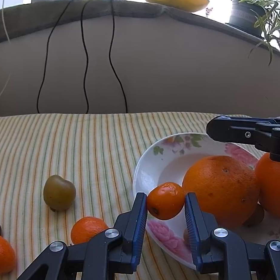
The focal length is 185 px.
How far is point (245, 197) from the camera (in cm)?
13.7
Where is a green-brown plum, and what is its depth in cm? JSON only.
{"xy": [58, 192], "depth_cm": 14.0}
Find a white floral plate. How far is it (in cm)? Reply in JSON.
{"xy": [166, 148], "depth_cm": 20.9}
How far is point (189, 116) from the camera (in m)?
0.33
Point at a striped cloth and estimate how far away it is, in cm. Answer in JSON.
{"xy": [55, 143], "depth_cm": 20.9}
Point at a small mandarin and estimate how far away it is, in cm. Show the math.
Position in the image: (165, 200)
Edges: (151, 214), (182, 187)
Size in pixels = sqrt((182 - 151)^2 + (214 - 187)^2) = 41 px
Physical size ≈ 2.6 cm
Distance = focal length * physical size / size in pixels = 185 * 2.6 / 41 = 11.7 cm
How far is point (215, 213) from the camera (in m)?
0.14
